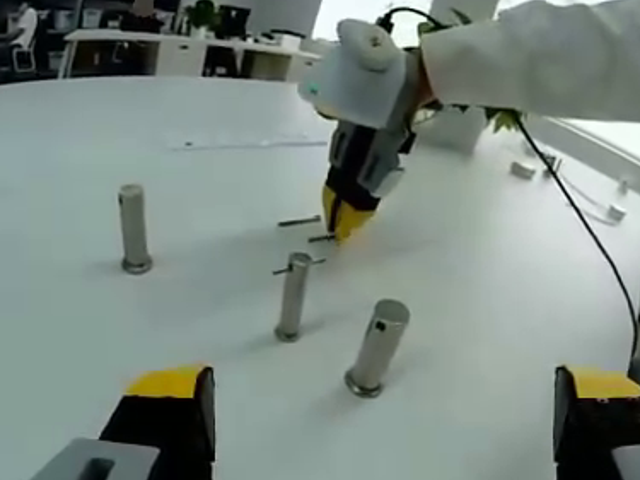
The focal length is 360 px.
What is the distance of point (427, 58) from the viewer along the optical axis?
0.248 meters

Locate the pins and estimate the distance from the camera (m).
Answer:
(294, 298), 0.221 m

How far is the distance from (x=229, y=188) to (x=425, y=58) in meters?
0.259

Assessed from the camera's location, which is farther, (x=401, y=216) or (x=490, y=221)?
(x=490, y=221)

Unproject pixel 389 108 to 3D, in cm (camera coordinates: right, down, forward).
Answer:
(5.0, -9.6, 25.0)

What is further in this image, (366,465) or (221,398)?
(221,398)

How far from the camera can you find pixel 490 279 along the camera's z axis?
0.353 m

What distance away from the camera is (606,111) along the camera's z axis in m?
0.196

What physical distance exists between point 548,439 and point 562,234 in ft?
1.480

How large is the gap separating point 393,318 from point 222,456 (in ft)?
0.382

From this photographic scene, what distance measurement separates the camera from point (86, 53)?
3.547 m

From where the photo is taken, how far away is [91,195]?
1.079 feet

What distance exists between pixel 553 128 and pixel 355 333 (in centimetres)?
250.2

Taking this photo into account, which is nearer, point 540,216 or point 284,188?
point 284,188

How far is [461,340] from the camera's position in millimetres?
265

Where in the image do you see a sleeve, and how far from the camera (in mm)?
[628, 53], 156 mm

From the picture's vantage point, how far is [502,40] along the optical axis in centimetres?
21.0

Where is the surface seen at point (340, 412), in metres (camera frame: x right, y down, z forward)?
(0.009, 0.101, 0.196)

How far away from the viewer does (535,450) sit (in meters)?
0.177
